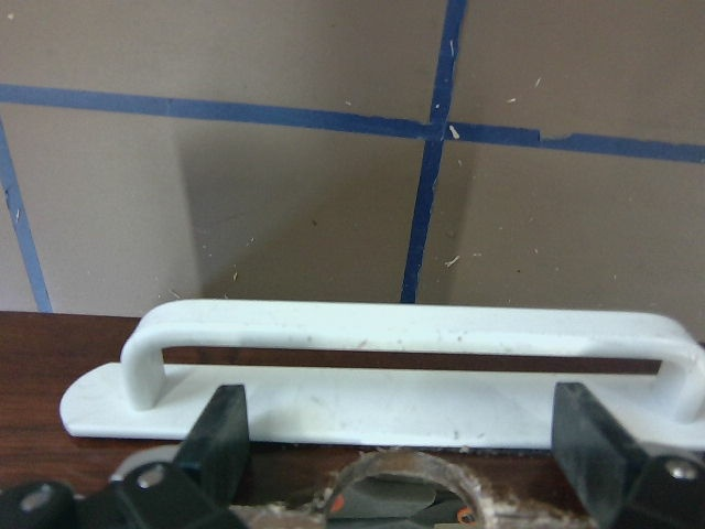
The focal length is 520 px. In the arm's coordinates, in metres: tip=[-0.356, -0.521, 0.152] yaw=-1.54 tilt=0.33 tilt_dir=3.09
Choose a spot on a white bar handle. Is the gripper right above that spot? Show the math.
White bar handle: at (408, 332)
Spot straight below the gripper: (393, 195)
Gap right in the image ≈ 0.003 m
Gap up in the image ≈ 0.025 m, ignoring height (the point only appears below the landing spot because of the viewpoint)
Image right, in the arm's axes = (cos(yaw), sin(yaw)) = (cos(-1.54), sin(-1.54)) = (0.031, -1.000)
Image up, in the arm's axes = (-sin(yaw), cos(yaw)) = (1.000, 0.031)
Move = gap right · image right + gap up · image up = 0.003 · (0.031, -1.000) + 0.025 · (1.000, 0.031) = (0.025, -0.002) m
Target = tip + move = (-0.356, -0.521) + (0.025, -0.002) = (-0.331, -0.523) m
Distance to move = √(0.025² + (-0.002)²) = 0.025 m
Lined up (within 0.02 m)? 0.025 ≥ 0.02, so no
